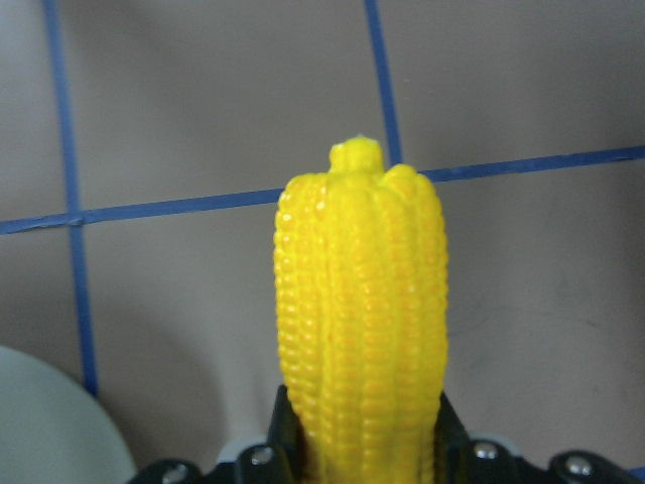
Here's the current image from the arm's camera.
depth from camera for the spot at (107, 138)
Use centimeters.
34.6 centimeters from the camera.
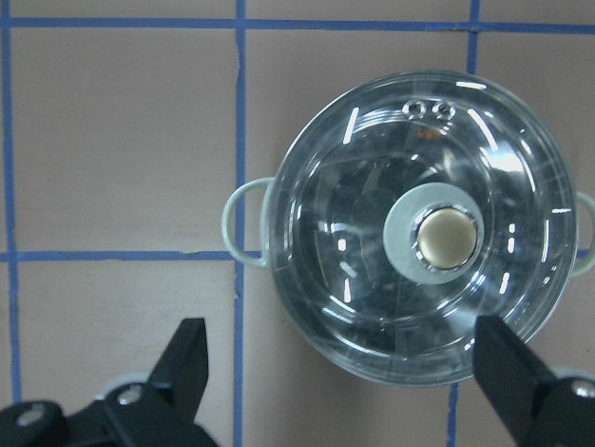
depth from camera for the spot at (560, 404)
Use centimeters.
9.4 centimeters from the camera.
